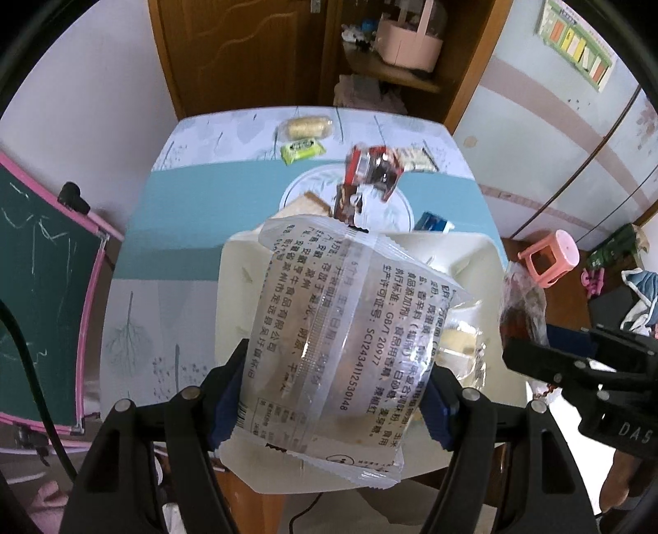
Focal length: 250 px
Question: In terms of distance to the camera, which is greater: the white bin at <243, 263> or the blue packet at <432, 224>?
Answer: The blue packet is the more distant one.

Question: Verify: pixel <515, 162> has smaller depth from the camera than the dark brown bar at <348, 201>.
Answer: No

Question: Looking at this photo, what's the depth of the green packet at <302, 150>? Round it.
Answer: I'd say 39 cm.

Question: How far do you reckon the dark brown bar at <348, 201> is from the green packet at <302, 150>? Round it.
Answer: Around 13 cm.

Question: Is pixel <284, 144> further back in the scene than pixel <473, 245>?
Answer: Yes

Question: Compute the depth of pixel <319, 212> in camera coordinates. Round it.
Answer: Looks like 35 cm.

Question: Would you say pixel <188, 220> sits under 80 cm away from the camera?
Answer: Yes

Question: What's the distance to pixel <198, 161> from the camera position? Round it.
Answer: It's about 39 cm away.

